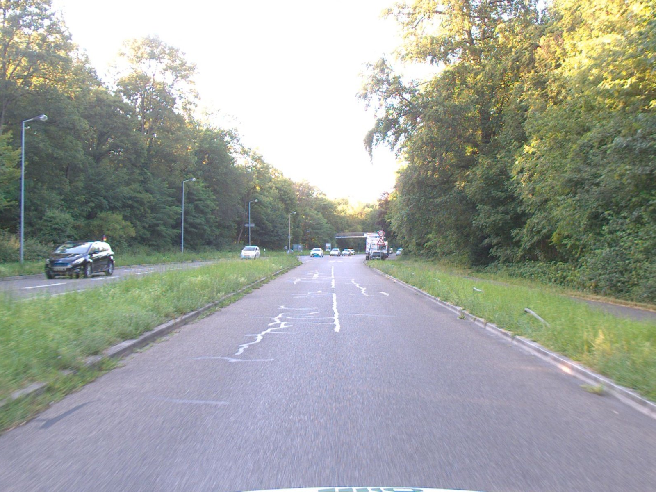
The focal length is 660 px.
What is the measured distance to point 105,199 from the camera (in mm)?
56798

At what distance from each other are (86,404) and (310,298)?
43.2 ft

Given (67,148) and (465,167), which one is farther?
(67,148)

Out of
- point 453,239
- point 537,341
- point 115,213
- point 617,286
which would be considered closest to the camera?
point 537,341

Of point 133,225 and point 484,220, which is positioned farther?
point 133,225

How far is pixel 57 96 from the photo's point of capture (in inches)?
1806

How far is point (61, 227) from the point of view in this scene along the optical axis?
46.4 m

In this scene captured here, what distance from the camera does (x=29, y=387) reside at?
6.58 metres

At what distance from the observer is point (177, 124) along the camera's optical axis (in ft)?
238

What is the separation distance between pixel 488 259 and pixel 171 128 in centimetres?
4292

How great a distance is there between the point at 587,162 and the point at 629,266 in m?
3.20

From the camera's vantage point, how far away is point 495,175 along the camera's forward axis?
35.4 m

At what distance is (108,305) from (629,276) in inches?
557

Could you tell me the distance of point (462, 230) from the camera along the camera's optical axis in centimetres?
4758

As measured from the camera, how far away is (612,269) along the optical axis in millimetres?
20038

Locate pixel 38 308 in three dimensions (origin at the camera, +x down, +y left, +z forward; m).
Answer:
(0.88, 4.26, 9.82)

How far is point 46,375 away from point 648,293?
51.4 ft

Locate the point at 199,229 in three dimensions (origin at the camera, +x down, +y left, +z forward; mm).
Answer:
(-1906, 15524, 79926)

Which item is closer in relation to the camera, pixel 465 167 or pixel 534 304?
pixel 534 304

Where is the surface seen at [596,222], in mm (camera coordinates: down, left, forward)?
(-696, -8225, 20148)

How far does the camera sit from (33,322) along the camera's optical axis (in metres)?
9.01

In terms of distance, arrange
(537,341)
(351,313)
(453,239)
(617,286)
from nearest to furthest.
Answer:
(537,341) → (351,313) → (617,286) → (453,239)

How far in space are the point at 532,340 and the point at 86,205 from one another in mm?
51738
